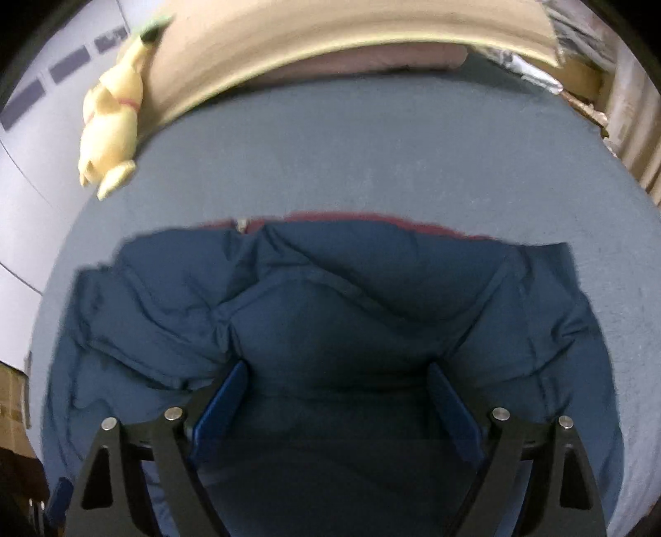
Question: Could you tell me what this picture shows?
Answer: A two-fingered black gripper with blue pads is positioned over a navy padded garment lying on a grey-blue surface, with a yellow plush toy and a curved beige item further back.

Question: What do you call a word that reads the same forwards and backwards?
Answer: A palindrome

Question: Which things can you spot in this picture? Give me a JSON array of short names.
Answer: ["navy padded garment", "grey-blue sheet", "yellow plush toy", "beige padded item", "black gripper fingers with blue pads", "beige curtain", "white tiled floor"]

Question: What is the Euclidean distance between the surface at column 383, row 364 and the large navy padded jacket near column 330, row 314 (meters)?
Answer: My estimate is 0.034 m.

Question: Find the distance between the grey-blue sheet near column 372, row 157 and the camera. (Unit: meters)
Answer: Close to 0.225 m.

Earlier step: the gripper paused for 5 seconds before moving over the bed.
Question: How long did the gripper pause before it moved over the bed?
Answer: It paused for 5 seconds.

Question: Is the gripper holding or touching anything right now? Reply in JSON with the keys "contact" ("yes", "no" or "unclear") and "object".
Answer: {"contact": "unclear", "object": "possibly the navy padded fabric beneath the fingers"}

